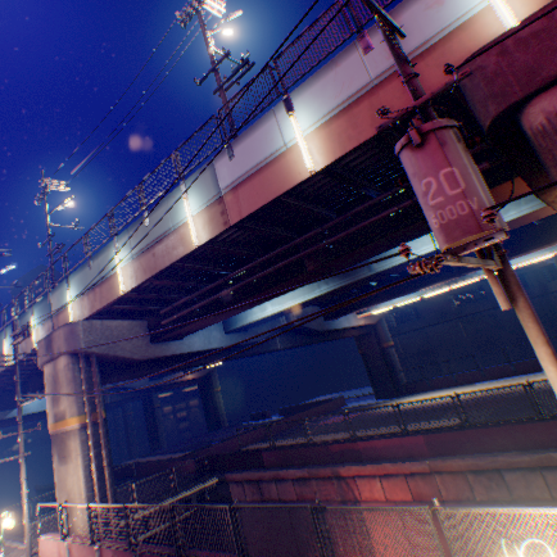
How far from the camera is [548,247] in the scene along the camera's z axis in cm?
2716

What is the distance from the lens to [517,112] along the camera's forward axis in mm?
7612

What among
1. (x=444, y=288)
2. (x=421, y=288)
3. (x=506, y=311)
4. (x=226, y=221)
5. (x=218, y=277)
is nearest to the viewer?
(x=226, y=221)

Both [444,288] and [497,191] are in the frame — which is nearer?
[497,191]

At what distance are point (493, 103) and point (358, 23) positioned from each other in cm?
428

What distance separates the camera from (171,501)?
22.4 meters

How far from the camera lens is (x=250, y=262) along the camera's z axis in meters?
17.0

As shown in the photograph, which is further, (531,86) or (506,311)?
(506,311)

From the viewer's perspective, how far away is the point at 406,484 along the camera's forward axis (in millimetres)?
18433

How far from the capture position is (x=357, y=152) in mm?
11170

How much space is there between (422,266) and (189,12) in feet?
51.2

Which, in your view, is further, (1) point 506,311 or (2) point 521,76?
(1) point 506,311

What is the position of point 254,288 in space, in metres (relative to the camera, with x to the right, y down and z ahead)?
(-1.05, 0.31, 16.88)

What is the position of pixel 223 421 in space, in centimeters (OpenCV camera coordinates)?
(-769, 1895, 5710)

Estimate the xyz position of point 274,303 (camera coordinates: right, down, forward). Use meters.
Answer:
(-0.37, 1.27, 23.25)

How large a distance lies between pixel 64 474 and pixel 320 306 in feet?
71.5

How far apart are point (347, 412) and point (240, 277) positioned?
327 inches

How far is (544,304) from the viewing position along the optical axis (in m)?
46.0

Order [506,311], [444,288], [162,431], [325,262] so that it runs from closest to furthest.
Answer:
[325,262], [444,288], [506,311], [162,431]

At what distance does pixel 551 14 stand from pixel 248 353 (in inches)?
965

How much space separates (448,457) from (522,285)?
3573 centimetres

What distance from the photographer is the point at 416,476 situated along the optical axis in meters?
18.2

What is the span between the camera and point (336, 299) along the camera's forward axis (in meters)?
33.7
